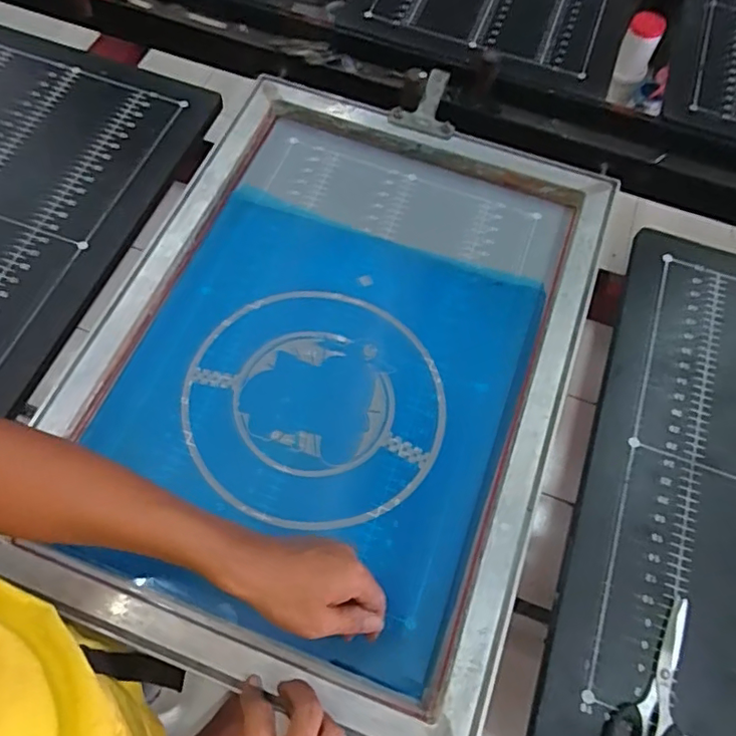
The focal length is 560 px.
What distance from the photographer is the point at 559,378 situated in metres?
0.58

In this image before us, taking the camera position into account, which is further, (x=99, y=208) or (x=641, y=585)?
(x=99, y=208)

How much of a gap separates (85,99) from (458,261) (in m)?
0.55

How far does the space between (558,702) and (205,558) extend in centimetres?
32.7

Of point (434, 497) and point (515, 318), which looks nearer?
point (434, 497)

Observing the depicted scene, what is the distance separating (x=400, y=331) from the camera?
24.69 inches

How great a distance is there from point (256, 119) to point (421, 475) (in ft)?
1.62

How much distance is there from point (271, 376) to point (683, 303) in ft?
1.57

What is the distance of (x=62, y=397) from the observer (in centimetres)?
52.7

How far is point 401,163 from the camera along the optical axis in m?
0.74

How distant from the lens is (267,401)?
56.6cm

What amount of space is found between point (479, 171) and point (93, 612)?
64.3cm

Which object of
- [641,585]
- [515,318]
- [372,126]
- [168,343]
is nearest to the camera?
[641,585]

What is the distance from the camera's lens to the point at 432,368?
1.984ft

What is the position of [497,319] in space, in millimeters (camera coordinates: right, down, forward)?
(141, -50, 640)

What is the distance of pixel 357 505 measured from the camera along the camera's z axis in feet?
1.71

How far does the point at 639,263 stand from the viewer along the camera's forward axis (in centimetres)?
71.7

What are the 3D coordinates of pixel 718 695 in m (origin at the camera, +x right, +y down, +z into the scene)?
(0.301, 0.285, 0.481)

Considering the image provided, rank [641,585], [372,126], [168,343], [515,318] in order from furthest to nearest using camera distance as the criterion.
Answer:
[372,126] > [515,318] > [168,343] > [641,585]

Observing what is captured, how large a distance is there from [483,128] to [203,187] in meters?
0.36

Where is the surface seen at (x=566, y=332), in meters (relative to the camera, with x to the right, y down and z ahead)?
(0.208, -0.034, 0.617)

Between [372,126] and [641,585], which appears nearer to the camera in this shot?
[641,585]

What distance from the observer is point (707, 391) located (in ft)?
2.07
